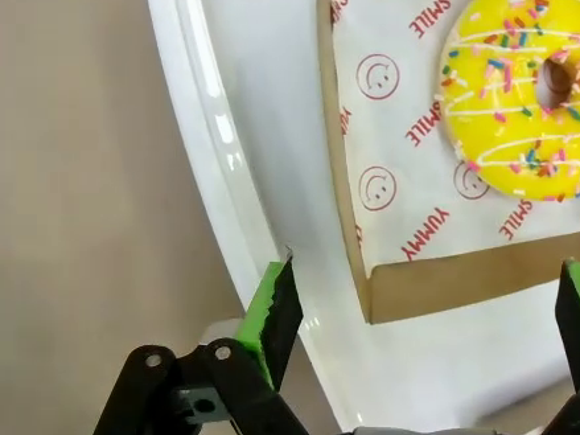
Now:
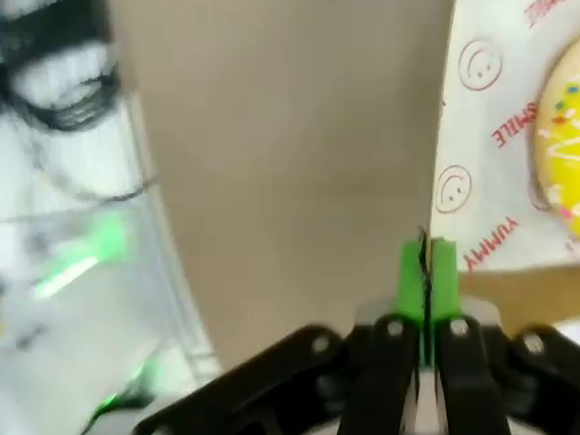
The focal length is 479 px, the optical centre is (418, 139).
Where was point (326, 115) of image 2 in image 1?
[33, 368]
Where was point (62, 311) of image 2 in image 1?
out of view
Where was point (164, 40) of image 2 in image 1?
out of view
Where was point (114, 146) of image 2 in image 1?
out of view
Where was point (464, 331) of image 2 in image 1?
on the gripper
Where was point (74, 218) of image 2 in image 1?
out of view
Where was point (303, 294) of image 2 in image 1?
out of view
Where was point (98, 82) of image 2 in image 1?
out of view
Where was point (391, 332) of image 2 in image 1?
on the gripper
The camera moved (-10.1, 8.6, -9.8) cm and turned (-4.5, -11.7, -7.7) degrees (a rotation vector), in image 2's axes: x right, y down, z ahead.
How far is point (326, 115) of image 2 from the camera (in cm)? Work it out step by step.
In image 1: (33, 368)
Lens distortion: too large to triangulate
Depth: about 29.2 cm
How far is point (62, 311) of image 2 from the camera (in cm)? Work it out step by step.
In image 1: out of view, so can't triangulate
Depth: about 33.3 cm
